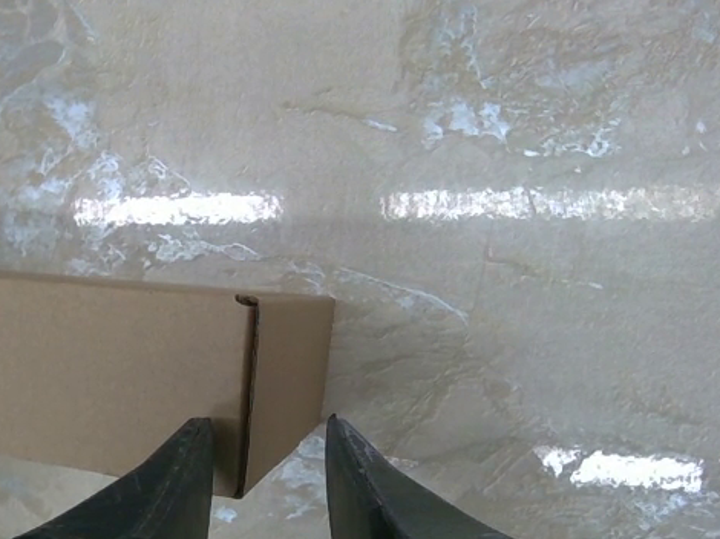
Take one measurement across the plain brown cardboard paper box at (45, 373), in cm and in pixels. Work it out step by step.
Physical size ~ 5.0 cm
Opposite edges: (38, 459), (53, 276)
Size in the image = sqrt((53 - 38)**2 + (459 - 276)**2) = 184 px
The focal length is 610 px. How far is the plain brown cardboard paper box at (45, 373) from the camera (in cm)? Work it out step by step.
Distance from the camera = focal length * physical size / size in the image = 610 * 5.0 / 184 = 16.6 cm
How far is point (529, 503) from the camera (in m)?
0.22
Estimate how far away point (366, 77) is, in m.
0.22
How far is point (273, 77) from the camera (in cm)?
23.0
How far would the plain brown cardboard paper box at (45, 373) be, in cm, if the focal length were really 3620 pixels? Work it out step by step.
Distance from the camera = focal length * physical size / size in the image = 3620 * 5.0 / 184 = 98.4 cm
